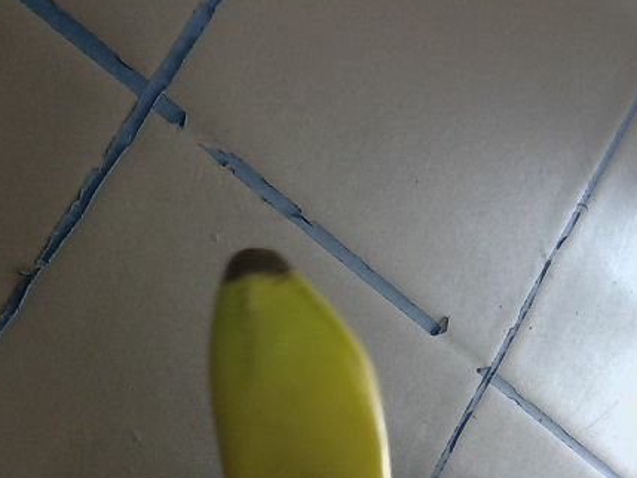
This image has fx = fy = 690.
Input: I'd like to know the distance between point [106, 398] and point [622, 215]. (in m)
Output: 0.531 m
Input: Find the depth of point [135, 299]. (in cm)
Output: 37.5 cm
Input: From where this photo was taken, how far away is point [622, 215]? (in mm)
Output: 692 mm
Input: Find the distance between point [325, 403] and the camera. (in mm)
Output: 151 mm
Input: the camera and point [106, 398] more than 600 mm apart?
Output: no
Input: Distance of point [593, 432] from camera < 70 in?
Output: yes
